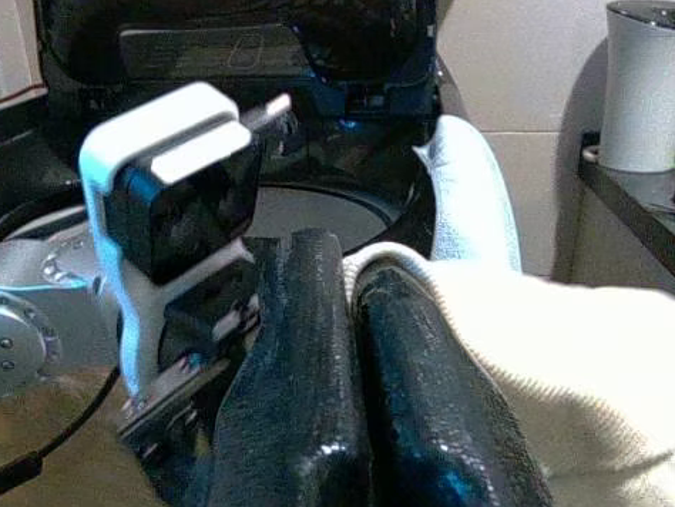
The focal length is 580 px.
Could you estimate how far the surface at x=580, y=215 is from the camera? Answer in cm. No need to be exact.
Around 98 cm.
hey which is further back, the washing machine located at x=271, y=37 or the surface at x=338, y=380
The washing machine located at x=271, y=37 is further.
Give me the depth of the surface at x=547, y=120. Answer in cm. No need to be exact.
Depth: 100 cm.
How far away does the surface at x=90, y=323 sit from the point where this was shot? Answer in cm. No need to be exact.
Somewhere near 24 cm.
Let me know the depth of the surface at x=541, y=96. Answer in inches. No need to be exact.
The camera is 39 in from the surface at x=541, y=96.
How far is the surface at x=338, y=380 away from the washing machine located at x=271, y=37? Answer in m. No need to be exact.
Approximately 0.65 m.
